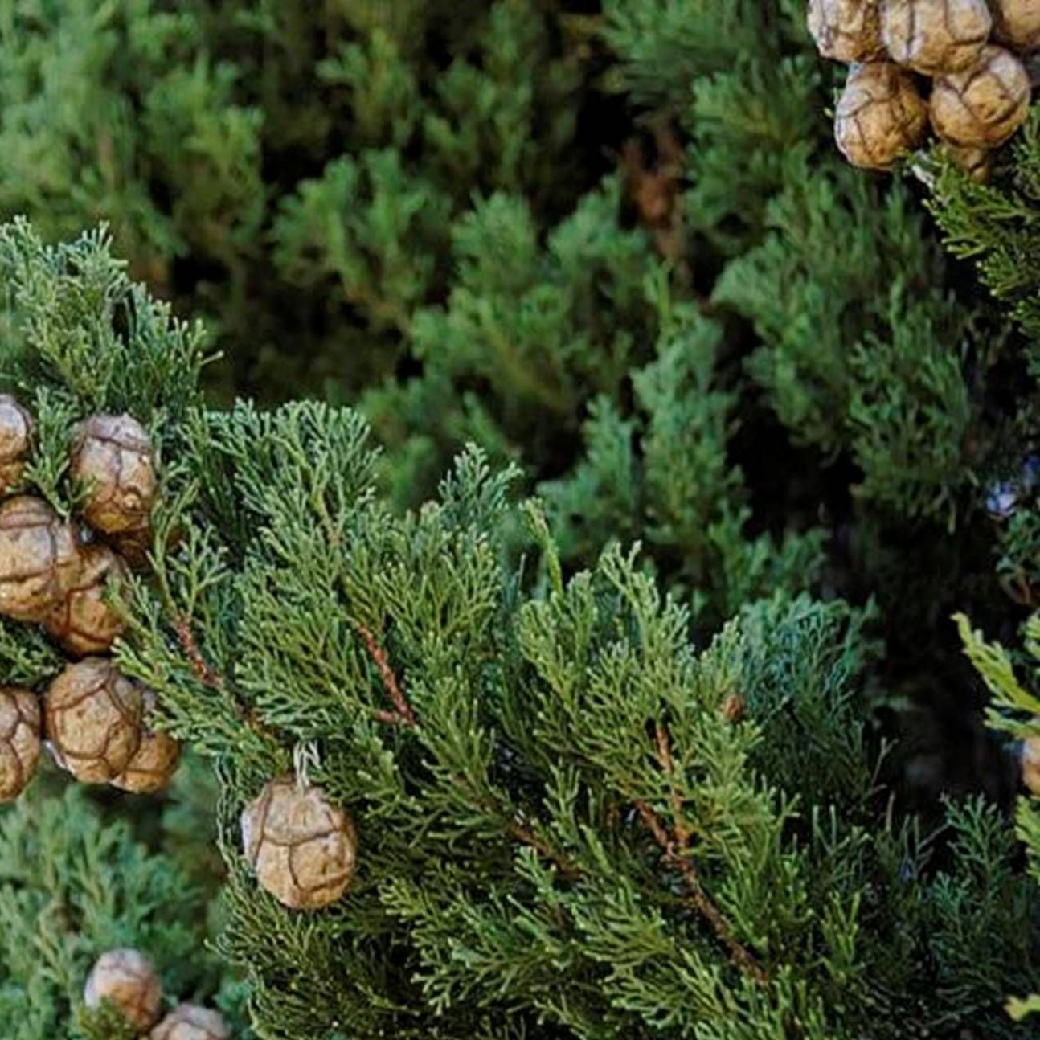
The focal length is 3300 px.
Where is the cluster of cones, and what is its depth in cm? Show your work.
Location: (19, 591)
Endpoints: (10, 799), (19, 405)
Apparent size = sqrt((19 - 10)^2 + (799 - 405)^2) = 394 px
Physical size ≈ 9.1 cm
Depth = focal length * physical size / apparent size = 3300 * 9.1 / 394 = 76.2 cm
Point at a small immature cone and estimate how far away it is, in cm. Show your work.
Location: (300, 844)
Endpoints: (266, 786), (331, 902)
Apparent size = sqrt((331 - 266)^2 + (902 - 786)^2) = 133 px
Physical size ≈ 3.1 cm
Depth = focal length * physical size / apparent size = 3300 * 3.1 / 133 = 76.9 cm
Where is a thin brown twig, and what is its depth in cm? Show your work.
Location: (689, 870)
Endpoints: (660, 725), (761, 983)
Apparent size = sqrt((761 - 660)^2 + (983 - 725)^2) = 277 px
Physical size ≈ 6.4 cm
Depth = focal length * physical size / apparent size = 3300 * 6.4 / 277 = 76.2 cm
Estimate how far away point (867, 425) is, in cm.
97.3
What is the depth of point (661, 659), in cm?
75.1
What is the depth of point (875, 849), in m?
0.812
